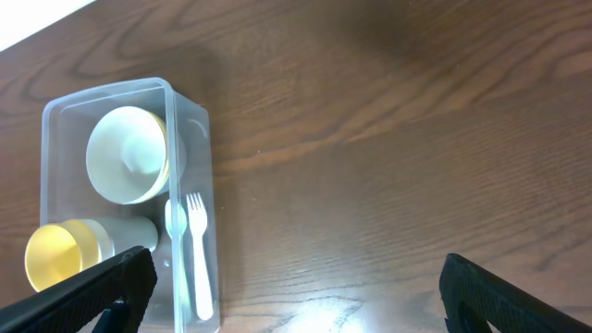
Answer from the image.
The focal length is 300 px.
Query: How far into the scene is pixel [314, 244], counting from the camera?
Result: About 14.0 in.
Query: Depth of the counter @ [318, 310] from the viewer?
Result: About 13.7 in.
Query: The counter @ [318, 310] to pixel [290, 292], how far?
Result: About 1.5 in.
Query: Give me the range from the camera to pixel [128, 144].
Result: About 14.6 in.
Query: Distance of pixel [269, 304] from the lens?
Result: About 14.4 in.
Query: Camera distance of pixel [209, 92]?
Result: About 16.1 in.
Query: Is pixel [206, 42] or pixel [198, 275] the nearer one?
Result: Pixel [198, 275].
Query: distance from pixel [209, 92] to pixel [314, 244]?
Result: About 9.6 in.
